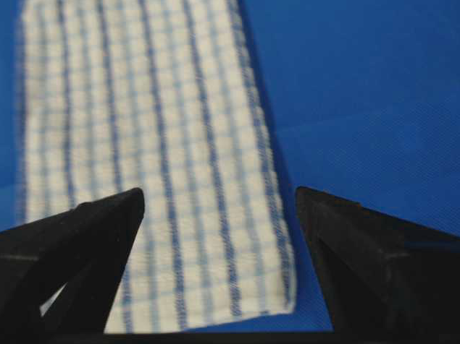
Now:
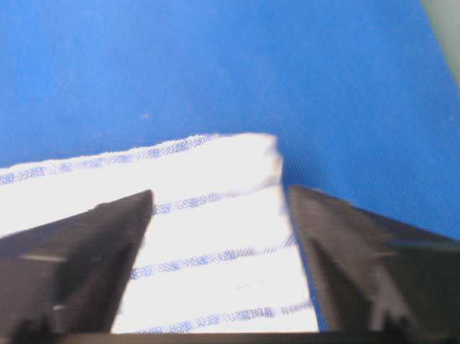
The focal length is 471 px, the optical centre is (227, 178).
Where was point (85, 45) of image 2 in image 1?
out of view
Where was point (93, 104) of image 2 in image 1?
out of view
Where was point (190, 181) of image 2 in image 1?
out of view
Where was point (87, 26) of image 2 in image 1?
out of view
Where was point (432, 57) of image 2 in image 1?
out of view
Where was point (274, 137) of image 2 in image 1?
out of view
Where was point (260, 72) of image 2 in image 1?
out of view
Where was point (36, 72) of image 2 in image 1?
out of view
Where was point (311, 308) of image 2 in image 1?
out of view
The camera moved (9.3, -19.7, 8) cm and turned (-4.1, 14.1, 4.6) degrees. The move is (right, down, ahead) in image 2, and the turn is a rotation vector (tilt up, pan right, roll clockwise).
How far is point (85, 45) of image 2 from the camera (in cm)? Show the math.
Match in image 1: out of view, so can't triangulate
Depth by eye ~ 24.2 cm
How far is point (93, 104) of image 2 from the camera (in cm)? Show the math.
Match in image 1: out of view, so can't triangulate
Depth by eye ~ 23.3 cm
